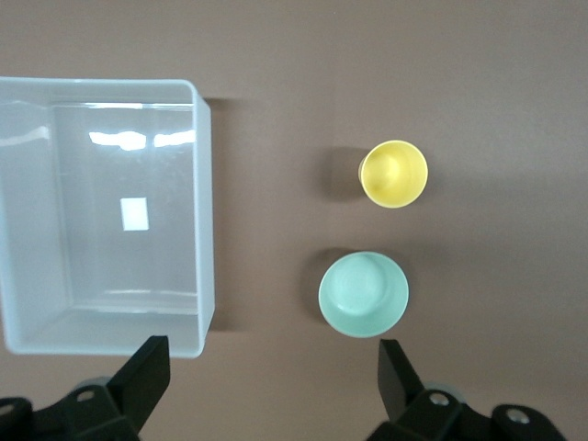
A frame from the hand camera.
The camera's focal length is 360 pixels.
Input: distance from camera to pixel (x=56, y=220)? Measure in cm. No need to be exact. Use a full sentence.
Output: Pixel (x=56, y=220) sits 50 cm from the camera.
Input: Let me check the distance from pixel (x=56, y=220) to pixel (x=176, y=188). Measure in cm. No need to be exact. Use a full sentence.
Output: Going straight from pixel (x=56, y=220) to pixel (x=176, y=188) covers 18 cm.
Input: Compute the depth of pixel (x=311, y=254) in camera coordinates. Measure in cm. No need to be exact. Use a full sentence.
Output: Along the camera's viewing axis, pixel (x=311, y=254) is 51 cm out.
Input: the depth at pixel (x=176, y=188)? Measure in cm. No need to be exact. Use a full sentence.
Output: The camera is separated from pixel (x=176, y=188) by 49 cm.
